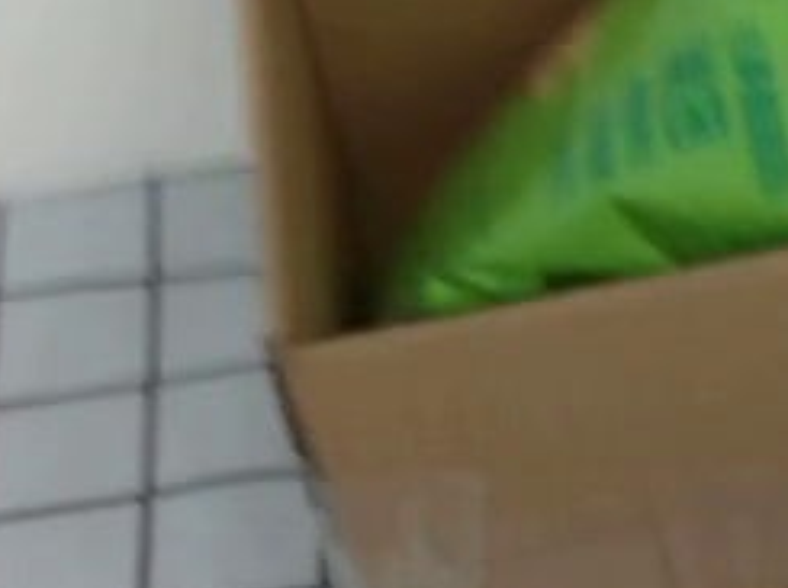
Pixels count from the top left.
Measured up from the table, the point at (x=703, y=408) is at 0.115 metres.
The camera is 0.449 metres above the table.
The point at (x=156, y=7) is 0.067 metres above the table.
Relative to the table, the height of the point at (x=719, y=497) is 0.081 metres.
